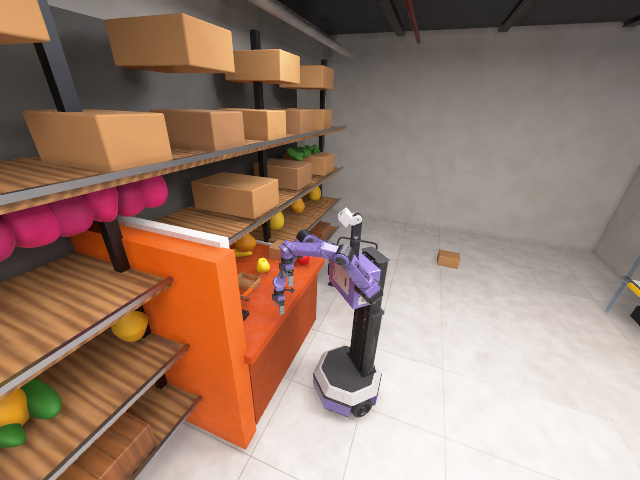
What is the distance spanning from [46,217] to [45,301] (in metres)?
0.41

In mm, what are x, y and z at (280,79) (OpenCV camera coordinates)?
(-294, -1195, 2049)

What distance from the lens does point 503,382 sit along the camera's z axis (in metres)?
2.35

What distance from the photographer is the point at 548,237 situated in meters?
4.72

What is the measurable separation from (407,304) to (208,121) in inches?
108.58

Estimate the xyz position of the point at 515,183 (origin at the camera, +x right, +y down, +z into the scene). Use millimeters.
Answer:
(3248, -939, 4572)

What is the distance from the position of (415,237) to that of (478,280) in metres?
1.38

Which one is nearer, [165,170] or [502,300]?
[165,170]

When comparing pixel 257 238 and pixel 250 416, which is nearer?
pixel 250 416

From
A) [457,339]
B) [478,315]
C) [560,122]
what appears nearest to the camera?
[457,339]

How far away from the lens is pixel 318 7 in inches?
131.36

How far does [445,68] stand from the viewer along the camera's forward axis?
4281 millimetres

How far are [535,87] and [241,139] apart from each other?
4543 mm

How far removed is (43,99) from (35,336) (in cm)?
110.8

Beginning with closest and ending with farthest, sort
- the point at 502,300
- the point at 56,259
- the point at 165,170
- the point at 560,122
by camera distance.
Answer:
the point at 165,170 < the point at 56,259 < the point at 502,300 < the point at 560,122

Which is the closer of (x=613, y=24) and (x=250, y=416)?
(x=250, y=416)

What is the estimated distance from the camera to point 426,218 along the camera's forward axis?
532.2cm

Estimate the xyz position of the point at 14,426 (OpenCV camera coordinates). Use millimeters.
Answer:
(-1149, 701, 1035)

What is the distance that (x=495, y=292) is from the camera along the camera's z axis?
11.462 feet

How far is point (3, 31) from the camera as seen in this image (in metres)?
0.73

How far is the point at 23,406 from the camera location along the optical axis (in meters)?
1.07

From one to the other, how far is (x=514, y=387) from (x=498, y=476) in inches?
31.36

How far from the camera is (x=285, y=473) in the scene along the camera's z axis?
5.653ft
